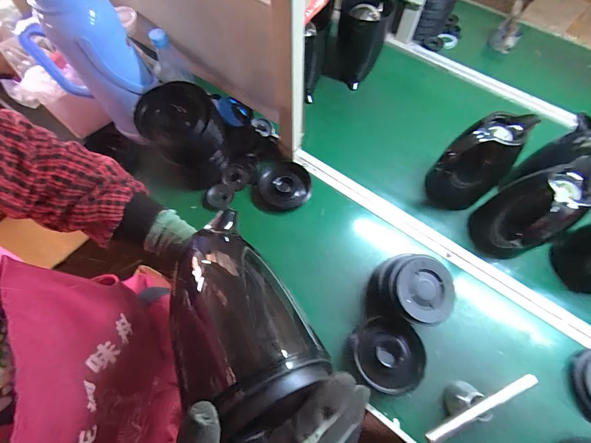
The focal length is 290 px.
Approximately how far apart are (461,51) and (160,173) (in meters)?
1.013

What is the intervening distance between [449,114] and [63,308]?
2.852 ft

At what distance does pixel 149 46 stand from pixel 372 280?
0.862 meters

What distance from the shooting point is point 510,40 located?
78.1 centimetres

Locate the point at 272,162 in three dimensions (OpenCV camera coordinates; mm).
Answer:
(-54, -138, 673)

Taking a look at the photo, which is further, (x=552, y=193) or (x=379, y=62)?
(x=379, y=62)

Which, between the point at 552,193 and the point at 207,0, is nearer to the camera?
the point at 552,193

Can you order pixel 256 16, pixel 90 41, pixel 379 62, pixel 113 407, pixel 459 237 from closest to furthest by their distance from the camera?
pixel 113 407, pixel 256 16, pixel 90 41, pixel 459 237, pixel 379 62

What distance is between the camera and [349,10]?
68.8cm

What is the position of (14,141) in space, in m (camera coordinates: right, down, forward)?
(-0.300, -0.085, 0.307)

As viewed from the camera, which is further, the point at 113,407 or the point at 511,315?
the point at 511,315

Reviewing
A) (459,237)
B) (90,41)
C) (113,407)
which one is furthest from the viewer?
(459,237)

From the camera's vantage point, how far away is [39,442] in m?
0.199

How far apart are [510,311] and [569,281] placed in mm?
142

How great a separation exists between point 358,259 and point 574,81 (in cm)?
93.5

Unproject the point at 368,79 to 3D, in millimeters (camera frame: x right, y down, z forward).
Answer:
(208, -406, 823)

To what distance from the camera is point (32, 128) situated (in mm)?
343

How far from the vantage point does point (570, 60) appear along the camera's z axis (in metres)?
0.858

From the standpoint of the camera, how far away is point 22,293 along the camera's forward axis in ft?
0.664

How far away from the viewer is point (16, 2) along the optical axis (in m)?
0.825

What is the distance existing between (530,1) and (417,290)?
136.6cm

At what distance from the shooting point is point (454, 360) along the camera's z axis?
52.2 cm

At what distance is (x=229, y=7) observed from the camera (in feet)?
1.651
